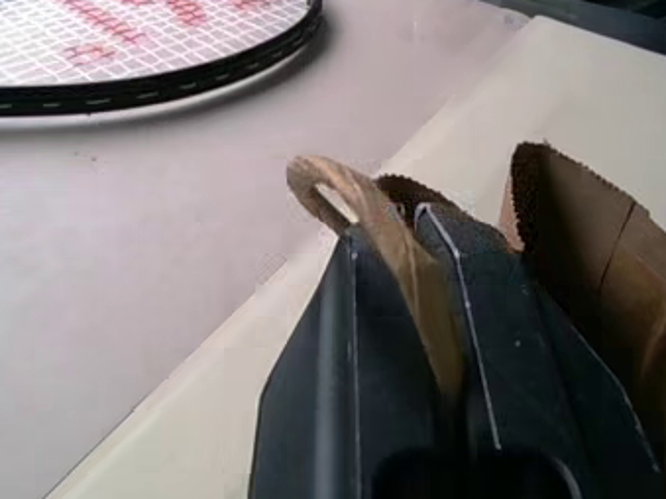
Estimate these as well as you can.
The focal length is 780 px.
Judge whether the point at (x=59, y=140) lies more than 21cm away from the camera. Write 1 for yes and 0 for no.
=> 1
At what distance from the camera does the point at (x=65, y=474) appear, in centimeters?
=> 29.7cm.
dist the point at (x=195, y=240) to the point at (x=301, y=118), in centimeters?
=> 13.4cm.
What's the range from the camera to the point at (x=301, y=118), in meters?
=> 0.497m.
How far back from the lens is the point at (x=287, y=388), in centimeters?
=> 6.7cm.
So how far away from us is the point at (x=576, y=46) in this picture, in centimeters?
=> 60.9cm.
